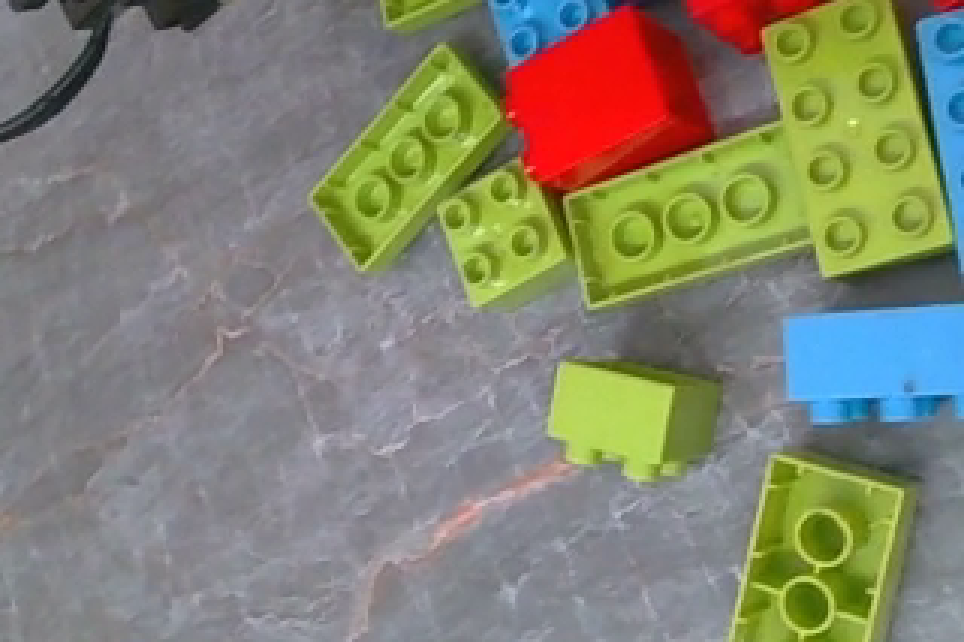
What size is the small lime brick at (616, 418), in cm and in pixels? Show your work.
True span ~ 4.2 cm
Endpoints: (550, 407), (713, 435)
Span in pixels = sqrt((713 - 550)**2 + (435 - 407)**2) = 165 px
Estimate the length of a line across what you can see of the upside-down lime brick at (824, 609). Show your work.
True span ~ 3.5 cm
Endpoints: (739, 589), (886, 624)
Span in pixels = sqrt((886 - 739)**2 + (624 - 589)**2) = 151 px
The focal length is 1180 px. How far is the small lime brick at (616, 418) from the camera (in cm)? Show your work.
Distance from the camera = focal length * true span / span in pixels = 1180 * 4.2 / 165 = 30.0 cm
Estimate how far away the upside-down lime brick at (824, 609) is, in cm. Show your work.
Distance from the camera = focal length * true span / span in pixels = 1180 * 3.5 / 151 = 27.4 cm
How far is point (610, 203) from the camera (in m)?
0.31
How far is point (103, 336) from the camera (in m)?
0.41
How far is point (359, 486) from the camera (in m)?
0.35
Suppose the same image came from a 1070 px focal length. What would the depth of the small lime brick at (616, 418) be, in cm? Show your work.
Distance from the camera = focal length * true span / span in pixels = 1070 * 4.2 / 165 = 27.2 cm
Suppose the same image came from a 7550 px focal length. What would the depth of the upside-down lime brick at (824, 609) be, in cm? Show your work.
Distance from the camera = focal length * true span / span in pixels = 7550 * 3.5 / 151 = 175.0 cm
